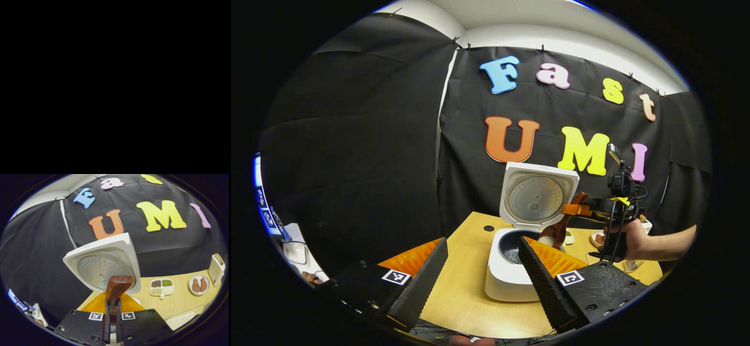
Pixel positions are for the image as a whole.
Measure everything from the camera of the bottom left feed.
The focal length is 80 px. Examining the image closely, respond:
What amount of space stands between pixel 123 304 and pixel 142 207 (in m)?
0.685

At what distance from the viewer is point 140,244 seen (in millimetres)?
571

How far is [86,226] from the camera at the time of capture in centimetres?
63.6

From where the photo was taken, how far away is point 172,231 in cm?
42.8

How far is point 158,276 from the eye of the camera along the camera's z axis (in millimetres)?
603

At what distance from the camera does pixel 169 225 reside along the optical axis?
417mm

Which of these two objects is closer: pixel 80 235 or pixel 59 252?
pixel 59 252

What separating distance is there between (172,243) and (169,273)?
29.1cm

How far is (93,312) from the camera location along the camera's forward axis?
0.239 feet

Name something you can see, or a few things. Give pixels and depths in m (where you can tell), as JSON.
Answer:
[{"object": "table", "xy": [179, 303]}, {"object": "lid", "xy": [100, 266]}, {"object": "spoon", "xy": [117, 287], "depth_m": 0.086}, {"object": "white toaster", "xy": [216, 269]}]

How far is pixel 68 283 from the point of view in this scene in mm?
735

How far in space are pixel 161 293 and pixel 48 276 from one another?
115.8cm

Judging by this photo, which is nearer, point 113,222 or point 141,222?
point 141,222

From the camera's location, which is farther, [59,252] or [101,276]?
[59,252]

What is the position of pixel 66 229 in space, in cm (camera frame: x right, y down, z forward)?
(-52.7, -38.4, 65.7)

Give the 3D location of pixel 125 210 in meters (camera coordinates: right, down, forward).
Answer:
(0.093, -0.458, 0.492)

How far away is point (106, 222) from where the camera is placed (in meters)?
0.577

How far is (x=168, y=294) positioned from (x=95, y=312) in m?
0.457
